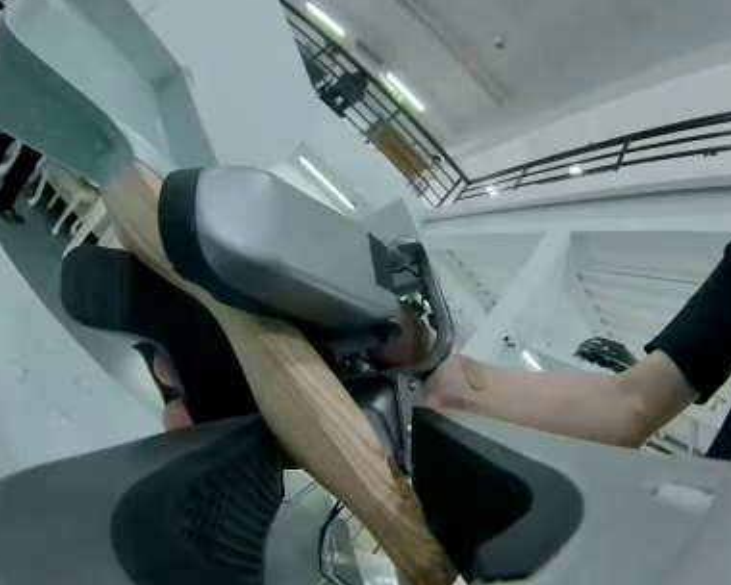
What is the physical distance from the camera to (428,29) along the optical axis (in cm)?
454.6

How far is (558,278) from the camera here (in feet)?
5.988

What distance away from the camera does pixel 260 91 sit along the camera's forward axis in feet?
6.506

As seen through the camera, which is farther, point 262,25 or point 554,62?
point 554,62

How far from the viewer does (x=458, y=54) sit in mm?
4644

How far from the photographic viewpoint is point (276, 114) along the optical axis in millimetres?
2075

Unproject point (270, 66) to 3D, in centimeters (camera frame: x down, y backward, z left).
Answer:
(-188.2, -194.8, 78.6)

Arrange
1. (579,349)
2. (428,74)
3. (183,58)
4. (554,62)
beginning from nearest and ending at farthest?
(579,349)
(183,58)
(554,62)
(428,74)

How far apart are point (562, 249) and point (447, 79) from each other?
565.9 cm

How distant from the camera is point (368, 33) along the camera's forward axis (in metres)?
5.375

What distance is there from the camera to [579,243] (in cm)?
180.6

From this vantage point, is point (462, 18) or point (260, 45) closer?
point (260, 45)

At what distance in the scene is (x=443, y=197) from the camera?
450.6cm

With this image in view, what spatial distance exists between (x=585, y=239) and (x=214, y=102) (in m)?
2.985

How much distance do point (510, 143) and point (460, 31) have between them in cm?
245.7

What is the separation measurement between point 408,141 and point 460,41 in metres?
2.754

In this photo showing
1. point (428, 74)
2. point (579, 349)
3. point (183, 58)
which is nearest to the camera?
point (579, 349)

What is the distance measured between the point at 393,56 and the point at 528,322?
693.8 cm

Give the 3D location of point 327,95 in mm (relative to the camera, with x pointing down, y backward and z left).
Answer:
(-3031, -3877, 559)

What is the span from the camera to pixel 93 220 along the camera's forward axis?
1461mm

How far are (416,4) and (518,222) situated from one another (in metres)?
5.327

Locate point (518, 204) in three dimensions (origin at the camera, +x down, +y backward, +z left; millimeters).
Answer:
(-764, -2381, -1377)

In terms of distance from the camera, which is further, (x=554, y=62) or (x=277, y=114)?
(x=554, y=62)
